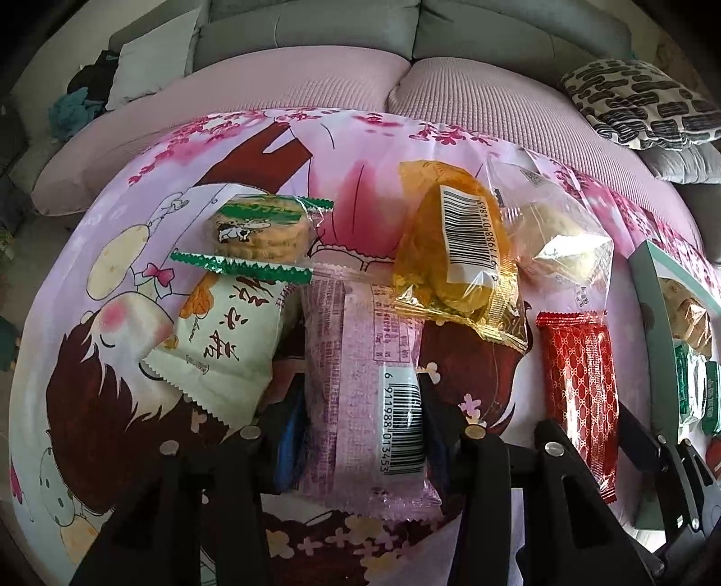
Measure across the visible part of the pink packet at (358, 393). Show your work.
Physical size ≈ 4.0 cm
Edge pixels: (306, 392), (419, 395)
Size in pixels = √((419 - 306)² + (395 - 392)²) = 113 px
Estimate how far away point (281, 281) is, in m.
0.123
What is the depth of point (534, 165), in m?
0.209
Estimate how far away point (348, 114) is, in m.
0.237
